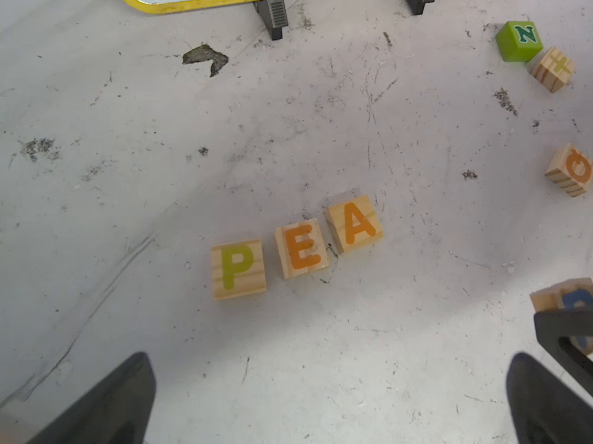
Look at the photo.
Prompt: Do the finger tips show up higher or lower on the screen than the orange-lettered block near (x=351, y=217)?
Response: lower

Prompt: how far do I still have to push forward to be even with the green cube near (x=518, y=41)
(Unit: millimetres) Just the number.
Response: 271

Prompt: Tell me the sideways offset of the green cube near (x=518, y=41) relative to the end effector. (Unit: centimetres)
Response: right: 16.6

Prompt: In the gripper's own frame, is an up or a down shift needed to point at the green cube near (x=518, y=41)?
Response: up

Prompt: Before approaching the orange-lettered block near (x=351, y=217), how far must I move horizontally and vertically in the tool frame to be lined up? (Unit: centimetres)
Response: right: 1.1 and down: 4.1

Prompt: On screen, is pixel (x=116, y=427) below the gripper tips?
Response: yes

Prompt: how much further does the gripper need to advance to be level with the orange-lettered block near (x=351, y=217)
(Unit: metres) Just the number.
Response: 0.135

